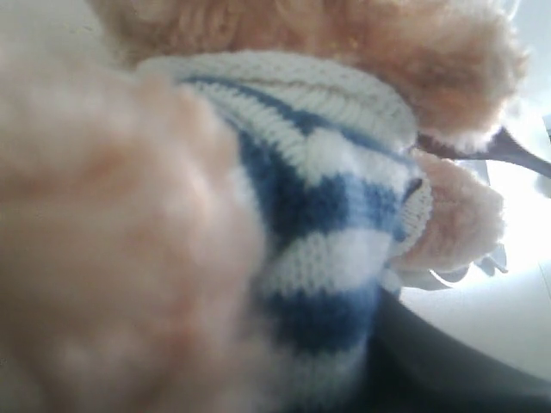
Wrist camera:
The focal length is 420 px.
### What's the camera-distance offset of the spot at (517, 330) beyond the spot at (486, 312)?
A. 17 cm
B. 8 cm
B. 8 cm

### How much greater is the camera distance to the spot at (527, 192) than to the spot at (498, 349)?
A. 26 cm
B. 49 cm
B. 49 cm

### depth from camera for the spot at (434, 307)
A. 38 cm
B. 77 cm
A. 38 cm

